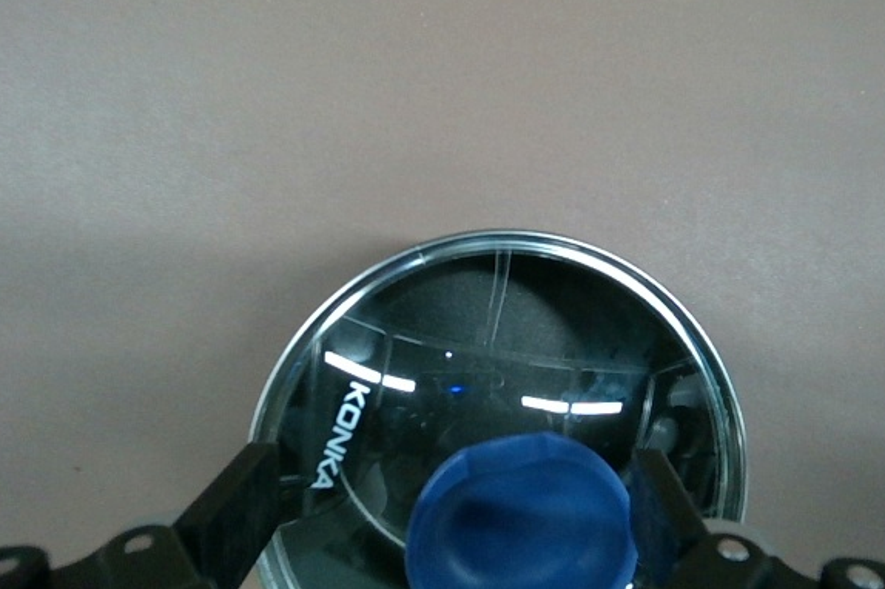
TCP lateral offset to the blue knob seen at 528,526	right: 2 cm
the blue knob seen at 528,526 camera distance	16 cm
